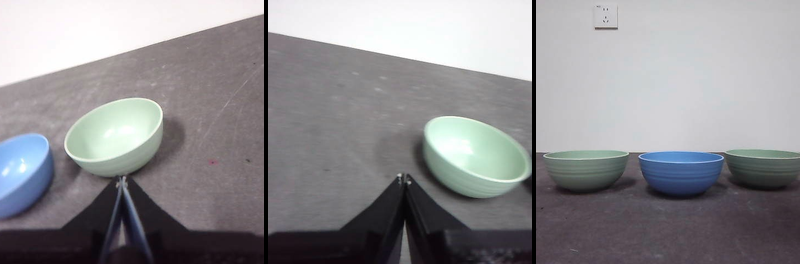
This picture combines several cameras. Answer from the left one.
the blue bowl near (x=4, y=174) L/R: left
